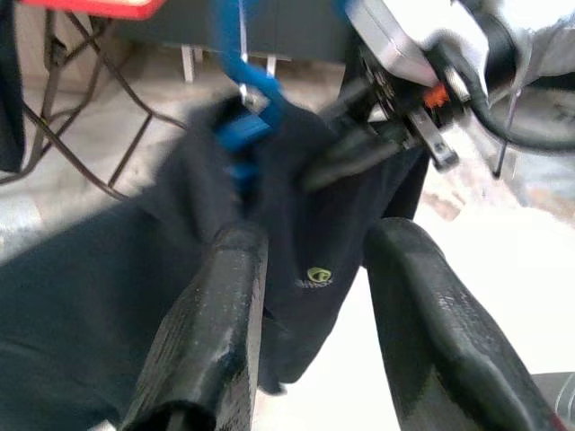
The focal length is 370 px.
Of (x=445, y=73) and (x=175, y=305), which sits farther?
(x=445, y=73)

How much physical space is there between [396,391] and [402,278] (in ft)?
0.074

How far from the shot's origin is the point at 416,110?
21.3 cm

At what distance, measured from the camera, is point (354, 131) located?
22.8 centimetres

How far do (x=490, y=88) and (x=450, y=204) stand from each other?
1.147 meters

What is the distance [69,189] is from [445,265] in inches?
48.85

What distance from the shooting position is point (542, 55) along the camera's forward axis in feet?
0.759

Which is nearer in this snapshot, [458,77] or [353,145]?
[458,77]

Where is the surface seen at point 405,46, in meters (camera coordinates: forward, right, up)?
(0.170, 0.053, 0.079)

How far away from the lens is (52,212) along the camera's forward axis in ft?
3.404

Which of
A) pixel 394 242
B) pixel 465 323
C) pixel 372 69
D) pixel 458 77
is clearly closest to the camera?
pixel 465 323

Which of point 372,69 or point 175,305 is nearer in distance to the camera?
point 175,305

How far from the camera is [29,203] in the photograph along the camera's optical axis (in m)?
1.046

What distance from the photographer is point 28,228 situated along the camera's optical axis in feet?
3.283

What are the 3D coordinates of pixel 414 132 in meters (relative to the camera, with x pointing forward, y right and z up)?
(0.219, 0.074, 0.050)

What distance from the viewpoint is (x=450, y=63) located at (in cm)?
16.7

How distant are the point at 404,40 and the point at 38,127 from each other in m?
1.009

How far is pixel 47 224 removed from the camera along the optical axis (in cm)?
101.4

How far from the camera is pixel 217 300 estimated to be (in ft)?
0.200

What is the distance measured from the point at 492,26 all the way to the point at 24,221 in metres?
1.185

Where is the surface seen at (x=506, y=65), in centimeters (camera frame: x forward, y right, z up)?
(22.1, 13.1, 9.1)

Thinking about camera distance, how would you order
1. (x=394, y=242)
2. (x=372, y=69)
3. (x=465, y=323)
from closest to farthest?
(x=465, y=323) → (x=394, y=242) → (x=372, y=69)

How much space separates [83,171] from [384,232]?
1.037 metres
